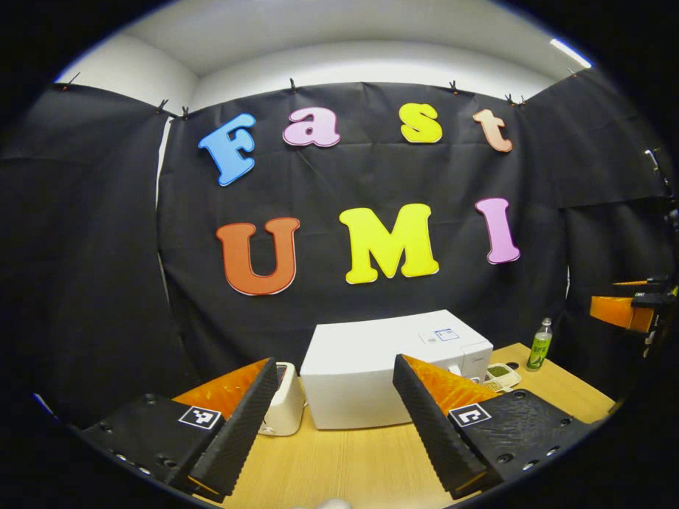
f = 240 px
Input: Estimate how far from the lens the surface at (158, 333) is. I need it in inches.
Output: Approximately 25.1 in.
Input: What is the depth value of the surface at (222, 353)? I need it in inches.
Output: 30.4 in, roughly.
Input: Between the surface at (158, 333) and the surface at (446, 178), how far is it? I need it in inches.
Output: Close to 51.0 in.
Input: what depth is the surface at (270, 310) at
I need it in inches.
Output: Roughly 30.8 in from the viewpoint.
Input: How far into the scene is the surface at (475, 306), counting from the camera? I need it in inches.
Output: The depth is 31.5 in.
Input: Using depth, how far is the surface at (222, 353) from the surface at (519, 204)? I need it in inches.
Output: Roughly 55.1 in.
Input: Camera distance of the surface at (519, 204)? I need it in inches.
Output: Its depth is about 30.1 in.
